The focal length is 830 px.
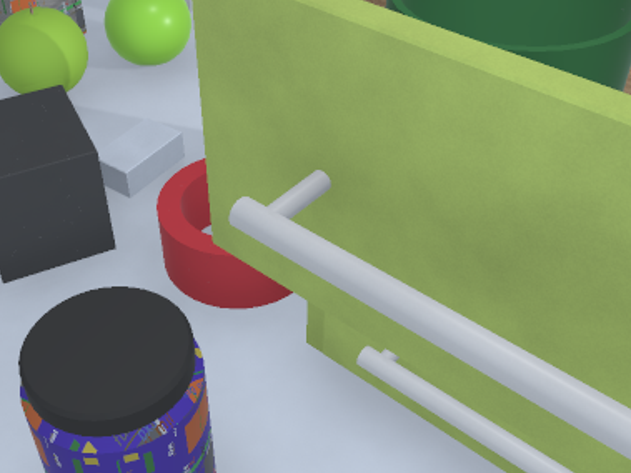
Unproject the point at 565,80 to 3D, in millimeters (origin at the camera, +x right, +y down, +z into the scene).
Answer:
(62, -39, 215)

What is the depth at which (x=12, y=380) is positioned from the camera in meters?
0.497

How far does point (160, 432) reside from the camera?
13.65 inches

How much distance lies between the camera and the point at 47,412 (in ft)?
1.096

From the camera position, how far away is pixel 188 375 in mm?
355

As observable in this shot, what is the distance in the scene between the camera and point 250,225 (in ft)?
0.866

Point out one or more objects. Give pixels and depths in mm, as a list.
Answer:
- jar [122,423]: 334 mm
- box [35,182]: 521 mm

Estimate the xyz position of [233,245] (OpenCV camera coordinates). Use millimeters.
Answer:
(-34, 4, 344)

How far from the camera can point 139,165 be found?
0.622 m

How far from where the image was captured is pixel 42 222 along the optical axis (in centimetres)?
54.2

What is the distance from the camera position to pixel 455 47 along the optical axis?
22.7 cm
